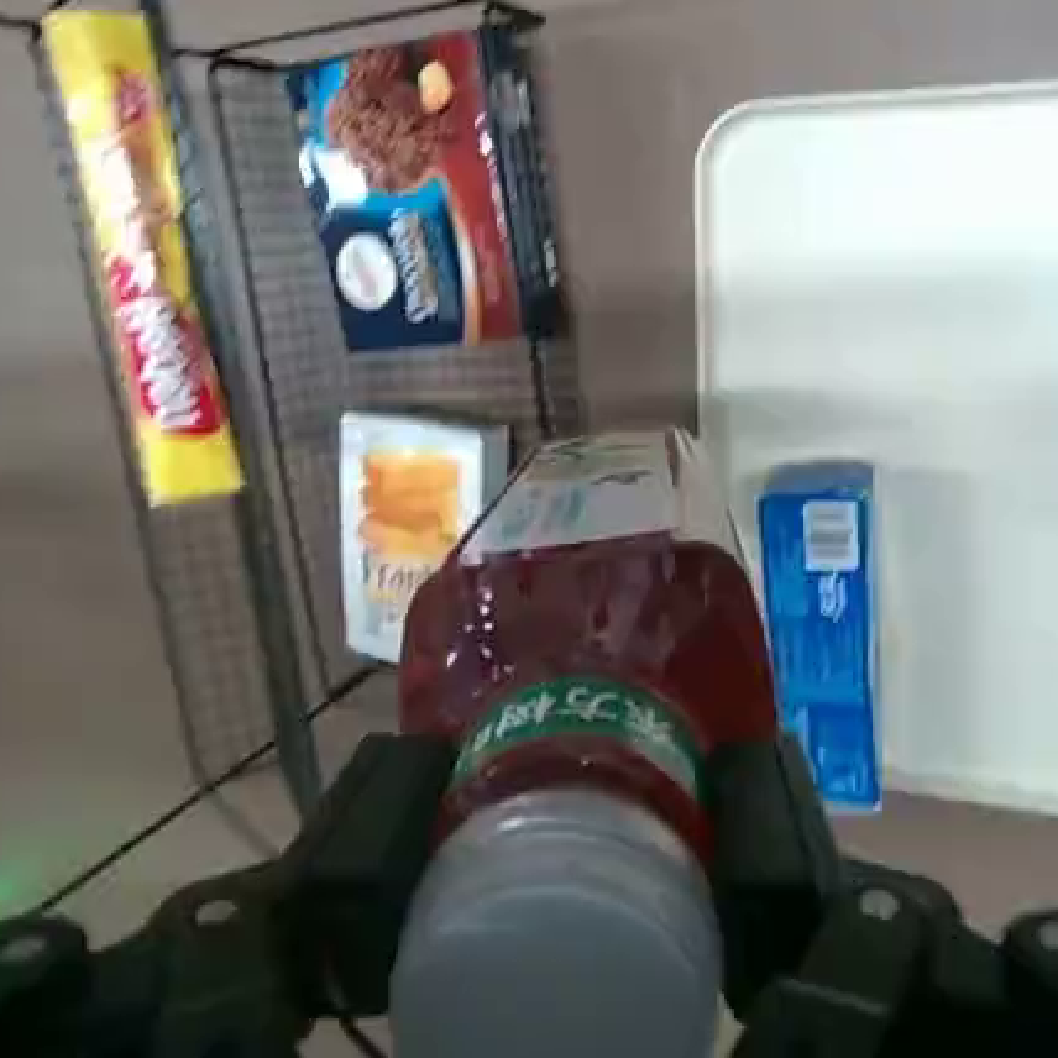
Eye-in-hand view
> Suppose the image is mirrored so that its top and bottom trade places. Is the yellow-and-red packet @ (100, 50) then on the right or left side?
left
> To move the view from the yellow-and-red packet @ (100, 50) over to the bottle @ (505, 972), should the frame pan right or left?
right
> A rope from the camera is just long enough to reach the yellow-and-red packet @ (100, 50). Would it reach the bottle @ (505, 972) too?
yes
